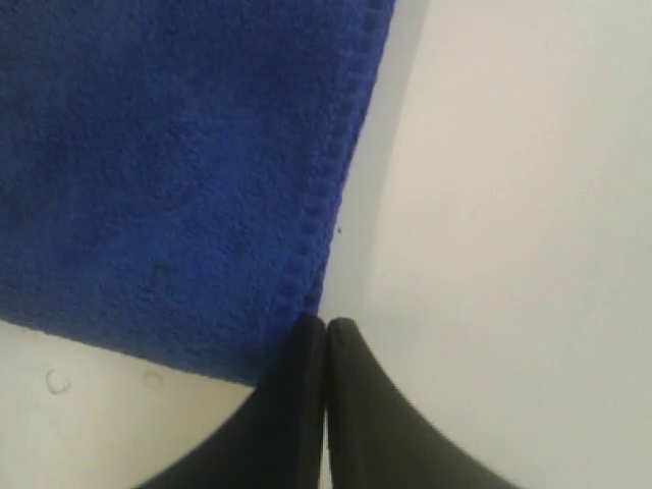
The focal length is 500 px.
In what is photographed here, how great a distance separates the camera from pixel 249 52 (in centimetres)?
12.4

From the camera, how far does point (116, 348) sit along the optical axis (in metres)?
0.128

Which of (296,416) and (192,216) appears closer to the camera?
(296,416)

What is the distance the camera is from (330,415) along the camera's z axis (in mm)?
96

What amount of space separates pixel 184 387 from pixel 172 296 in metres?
0.036

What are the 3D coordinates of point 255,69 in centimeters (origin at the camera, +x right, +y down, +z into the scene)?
(-1.7, -3.8, 12.4)

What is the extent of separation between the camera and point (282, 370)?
0.090 meters

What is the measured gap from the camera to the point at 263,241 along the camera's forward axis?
0.121 m

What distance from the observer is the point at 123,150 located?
0.128 m

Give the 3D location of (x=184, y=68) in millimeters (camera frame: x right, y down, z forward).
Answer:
(-35, -39, 126)

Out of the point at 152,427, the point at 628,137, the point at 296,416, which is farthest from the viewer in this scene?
the point at 152,427

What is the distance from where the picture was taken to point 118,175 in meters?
0.127

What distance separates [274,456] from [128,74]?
10.2cm

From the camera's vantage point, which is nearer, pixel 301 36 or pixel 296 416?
pixel 296 416

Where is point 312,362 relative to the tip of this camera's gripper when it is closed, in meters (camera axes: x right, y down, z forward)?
(-0.002, -0.006, -0.027)

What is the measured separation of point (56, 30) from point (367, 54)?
7.9 cm

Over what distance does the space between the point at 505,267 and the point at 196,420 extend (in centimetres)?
9.5

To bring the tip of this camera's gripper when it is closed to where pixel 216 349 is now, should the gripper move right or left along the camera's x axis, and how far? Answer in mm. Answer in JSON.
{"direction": "left", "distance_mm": 25}

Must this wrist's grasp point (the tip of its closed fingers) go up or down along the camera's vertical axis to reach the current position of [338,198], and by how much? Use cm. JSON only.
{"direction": "up", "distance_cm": 3.8}

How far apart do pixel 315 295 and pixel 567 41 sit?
0.085 m

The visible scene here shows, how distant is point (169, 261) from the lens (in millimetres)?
124

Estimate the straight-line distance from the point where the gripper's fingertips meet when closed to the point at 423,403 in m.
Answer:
0.035

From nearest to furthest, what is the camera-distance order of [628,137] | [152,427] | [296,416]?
[296,416] → [628,137] → [152,427]

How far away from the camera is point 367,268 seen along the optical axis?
0.132 metres

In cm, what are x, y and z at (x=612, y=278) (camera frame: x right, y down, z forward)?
(7.1, 1.4, 12.5)

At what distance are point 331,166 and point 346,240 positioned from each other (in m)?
0.022
